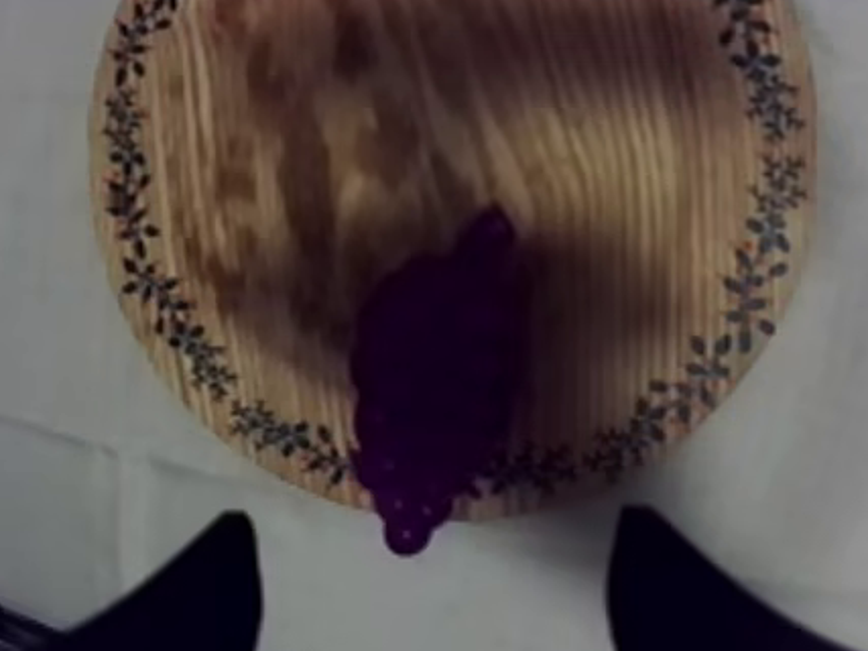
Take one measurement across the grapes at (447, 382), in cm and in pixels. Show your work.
True span ~ 6.3 cm
Opposite edges: (352, 382), (521, 382)
Span in pixels = 521 - 352 = 169 px
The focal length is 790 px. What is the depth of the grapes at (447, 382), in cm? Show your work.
Depth = focal length * true span / span in pixels = 790 * 6.3 / 169 = 29.4 cm
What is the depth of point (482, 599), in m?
0.345
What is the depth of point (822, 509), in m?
0.309
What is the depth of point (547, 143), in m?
0.294
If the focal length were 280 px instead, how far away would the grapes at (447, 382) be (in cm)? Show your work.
Depth = focal length * true span / span in pixels = 280 * 6.3 / 169 = 10.4 cm
